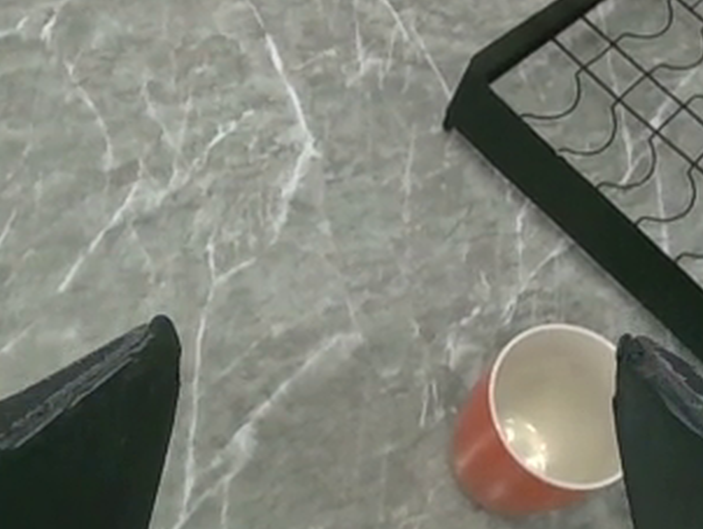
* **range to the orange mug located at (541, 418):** 51.5 cm.
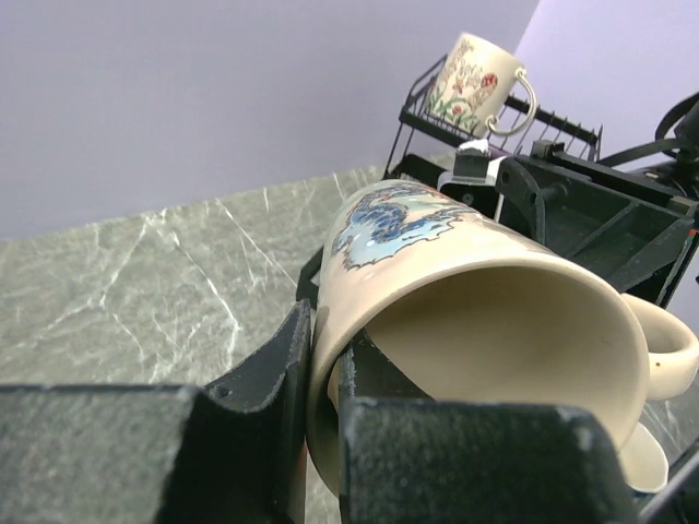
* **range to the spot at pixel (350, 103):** 75.9 cm.
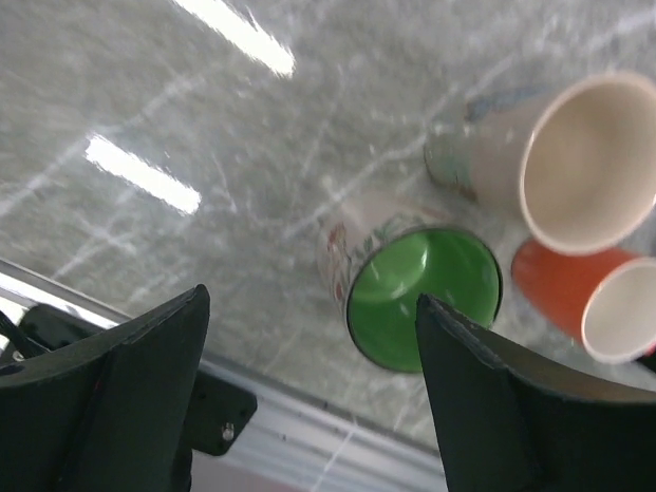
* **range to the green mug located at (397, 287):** 35.6 cm.
